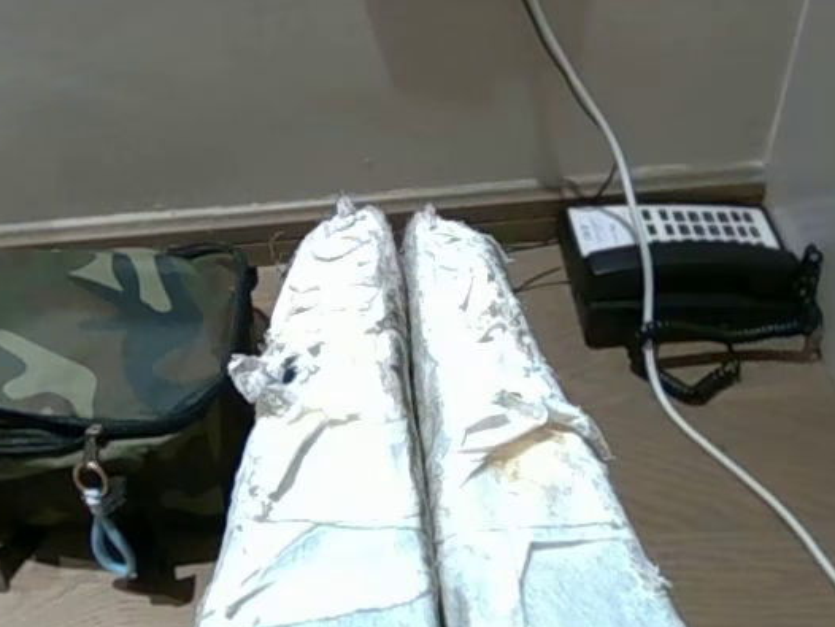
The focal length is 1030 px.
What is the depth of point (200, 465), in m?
0.800
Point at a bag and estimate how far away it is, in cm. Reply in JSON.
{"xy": [32, 388], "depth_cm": 78.9}
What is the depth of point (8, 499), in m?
0.820
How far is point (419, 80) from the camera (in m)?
0.967
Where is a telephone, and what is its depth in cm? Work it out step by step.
Location: (738, 289)
Edge pixels: (575, 303), (816, 303)
Size in pixels = 816 − 575 = 241 px
Real size ≈ 21.7 cm
Distance = focal length × real size / size in pixels = 1030 × 21.7 / 241 = 92.7 cm
